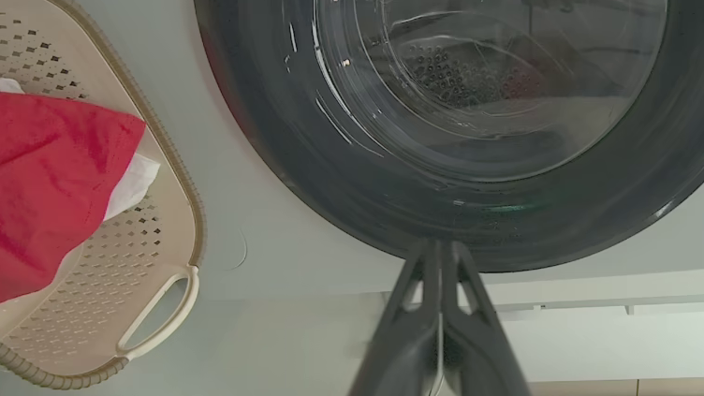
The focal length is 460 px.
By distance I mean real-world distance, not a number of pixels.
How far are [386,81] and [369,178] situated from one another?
94mm

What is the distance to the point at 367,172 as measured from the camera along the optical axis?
1.427ft

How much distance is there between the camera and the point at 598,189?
0.384 meters

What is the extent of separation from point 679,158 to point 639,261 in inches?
5.38

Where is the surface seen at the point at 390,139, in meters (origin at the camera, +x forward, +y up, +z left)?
(0.442, 0.056, -0.037)

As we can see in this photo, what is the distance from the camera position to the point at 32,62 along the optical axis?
0.405 metres

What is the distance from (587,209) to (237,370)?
0.602m

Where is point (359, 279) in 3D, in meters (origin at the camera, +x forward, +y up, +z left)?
(0.554, -0.097, -0.011)

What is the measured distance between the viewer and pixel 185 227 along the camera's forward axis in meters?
0.474

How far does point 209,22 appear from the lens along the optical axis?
379mm

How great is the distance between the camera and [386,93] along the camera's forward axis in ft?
1.437

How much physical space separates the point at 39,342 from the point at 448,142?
370mm

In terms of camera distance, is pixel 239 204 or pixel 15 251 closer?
pixel 15 251

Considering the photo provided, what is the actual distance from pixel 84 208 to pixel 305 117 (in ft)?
0.608

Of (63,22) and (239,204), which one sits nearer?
(63,22)

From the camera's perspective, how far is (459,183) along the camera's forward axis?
433 millimetres

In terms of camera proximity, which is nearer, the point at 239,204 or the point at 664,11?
the point at 664,11

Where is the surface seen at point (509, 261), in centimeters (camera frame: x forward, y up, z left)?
(43.1, -6.4, -15.3)

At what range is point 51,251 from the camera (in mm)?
392

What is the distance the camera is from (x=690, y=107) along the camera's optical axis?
1.027ft

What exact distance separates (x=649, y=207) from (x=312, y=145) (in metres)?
0.303
